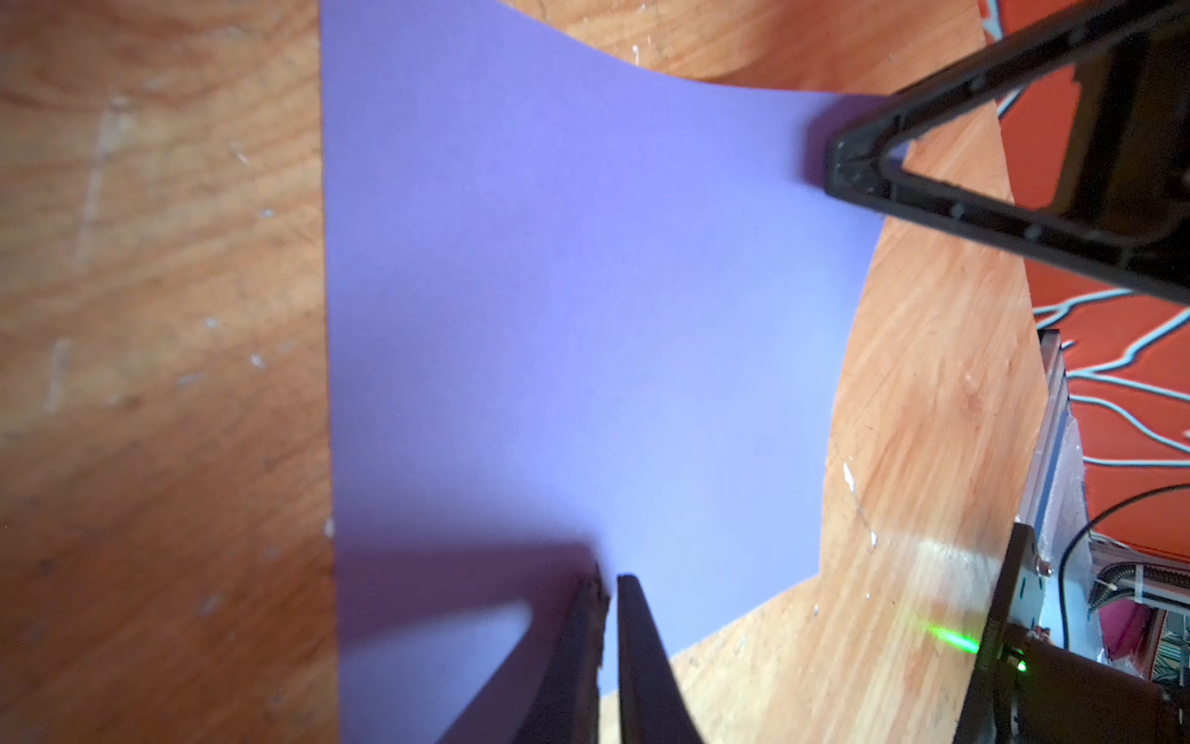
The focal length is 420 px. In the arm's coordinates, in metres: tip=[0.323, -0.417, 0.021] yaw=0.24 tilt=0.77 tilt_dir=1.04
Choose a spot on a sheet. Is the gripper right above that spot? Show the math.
Sheet: pixel (580, 291)
Going straight down, the gripper lands at: (593, 593)
Offset right in the picture ≈ -0.006 m
Offset up in the picture ≈ 0.065 m
Picture right, in the arm's axes = (cos(yaw), sin(yaw)) = (cos(0.24), sin(0.24)) = (0.971, 0.238)
Picture up, in the arm's axes = (-sin(yaw), cos(yaw)) = (-0.238, 0.971)
Move = offset right × picture right + offset up × picture up = -0.006 × (0.971, 0.238) + 0.065 × (-0.238, 0.971) = (-0.021, 0.062) m
Goal = tip + move = (0.323, -0.417) + (-0.021, 0.062) = (0.302, -0.355) m
Length of the move = √((-0.021)² + 0.062²) = 0.065 m
Lined up (within 0.02 m)? 0.065 ≥ 0.02, so no
